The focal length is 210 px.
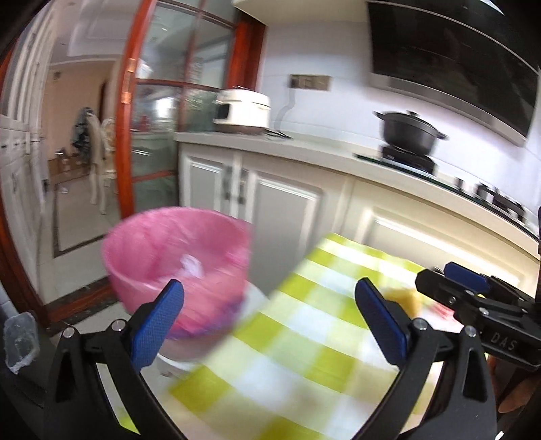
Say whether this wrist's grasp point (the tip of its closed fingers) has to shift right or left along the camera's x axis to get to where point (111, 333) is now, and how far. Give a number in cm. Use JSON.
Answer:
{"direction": "left", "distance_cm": 6.4}

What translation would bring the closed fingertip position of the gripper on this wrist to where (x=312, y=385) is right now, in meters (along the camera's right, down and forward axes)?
(0.048, 0.148, 0.049)

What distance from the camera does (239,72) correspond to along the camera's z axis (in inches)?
42.37

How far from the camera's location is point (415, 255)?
0.450m

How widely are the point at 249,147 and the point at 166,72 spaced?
2.272ft

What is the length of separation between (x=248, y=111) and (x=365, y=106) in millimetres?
584

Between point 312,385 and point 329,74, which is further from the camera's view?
point 329,74

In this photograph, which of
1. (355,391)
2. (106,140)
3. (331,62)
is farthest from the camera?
(106,140)

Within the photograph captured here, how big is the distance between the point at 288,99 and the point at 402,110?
2.113 ft

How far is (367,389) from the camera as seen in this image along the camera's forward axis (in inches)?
6.59

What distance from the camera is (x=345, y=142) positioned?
3.190ft

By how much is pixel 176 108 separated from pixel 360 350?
1195mm

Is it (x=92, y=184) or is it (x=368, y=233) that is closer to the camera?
(x=368, y=233)

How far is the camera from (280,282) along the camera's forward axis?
74.4 centimetres

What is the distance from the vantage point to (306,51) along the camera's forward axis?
35.27 inches

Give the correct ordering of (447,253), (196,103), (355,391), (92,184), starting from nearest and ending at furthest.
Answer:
(355,391)
(447,253)
(196,103)
(92,184)

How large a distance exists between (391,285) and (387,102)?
90.0 cm

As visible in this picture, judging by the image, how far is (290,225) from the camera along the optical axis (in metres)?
0.650

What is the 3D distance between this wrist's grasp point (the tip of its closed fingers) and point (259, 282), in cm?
70.9

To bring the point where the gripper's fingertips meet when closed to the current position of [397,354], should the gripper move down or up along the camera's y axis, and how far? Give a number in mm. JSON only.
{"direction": "down", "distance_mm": 19}

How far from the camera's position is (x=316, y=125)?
1.034 metres

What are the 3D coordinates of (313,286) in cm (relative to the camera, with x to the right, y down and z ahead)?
(7.4, 11.0, 34.0)

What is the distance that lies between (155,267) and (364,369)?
41.5 centimetres

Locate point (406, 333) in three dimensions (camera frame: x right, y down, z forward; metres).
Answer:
(0.055, 0.045, 0.062)

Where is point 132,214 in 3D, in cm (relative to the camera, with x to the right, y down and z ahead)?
(-68.2, -4.1, 87.6)

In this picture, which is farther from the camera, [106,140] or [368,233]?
[106,140]

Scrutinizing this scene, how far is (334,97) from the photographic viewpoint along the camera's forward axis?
0.923 m
